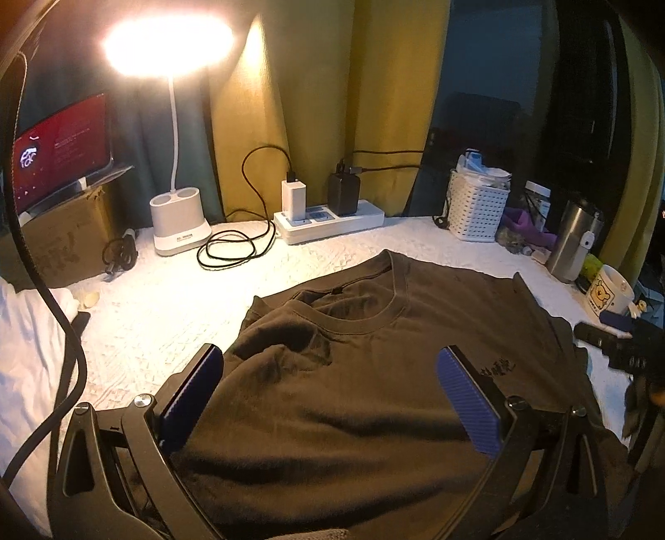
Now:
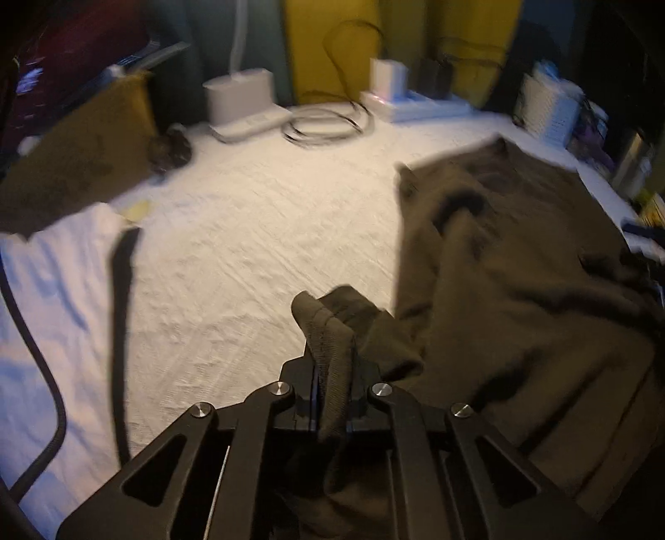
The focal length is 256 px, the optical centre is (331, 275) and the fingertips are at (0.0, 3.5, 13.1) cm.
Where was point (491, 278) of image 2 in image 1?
[283, 398]
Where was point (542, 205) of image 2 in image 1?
[409, 324]
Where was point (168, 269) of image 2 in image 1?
[99, 349]
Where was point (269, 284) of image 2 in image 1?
[144, 375]
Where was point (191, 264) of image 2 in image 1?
[111, 350]
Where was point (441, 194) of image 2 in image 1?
[255, 330]
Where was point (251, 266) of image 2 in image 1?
[139, 361]
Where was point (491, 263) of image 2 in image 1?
[290, 386]
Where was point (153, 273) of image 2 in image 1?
[91, 348]
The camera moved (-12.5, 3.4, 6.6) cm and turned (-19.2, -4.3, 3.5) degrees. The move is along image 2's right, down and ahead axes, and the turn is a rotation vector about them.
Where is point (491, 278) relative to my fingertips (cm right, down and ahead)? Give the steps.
Same point in image 1: (283, 398)
Lens distortion: too large to triangulate
Estimated depth ≈ 14.3 cm
Right of the camera ≈ 10.4 cm
Down from the camera ≈ 0.2 cm
Offset = (right, down, depth) - fingertips = (10.4, 0.2, 14.3) - (0.0, 3.5, 13.1) = (10.4, -3.3, 1.2) cm
Is that point where the fingertips would close? no
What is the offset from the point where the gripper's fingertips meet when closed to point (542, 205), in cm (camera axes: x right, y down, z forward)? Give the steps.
Same point in image 1: (409, 324)
Lens distortion: too large to triangulate
Estimated depth ≈ 19.6 cm
Right of the camera ≈ 22.6 cm
Down from the camera ≈ -7.5 cm
Offset = (right, down, depth) - fingertips = (22.6, -7.5, 19.6) - (0.0, 3.5, 13.1) = (22.6, -11.0, 6.5) cm
Is that point where the fingertips would close? no
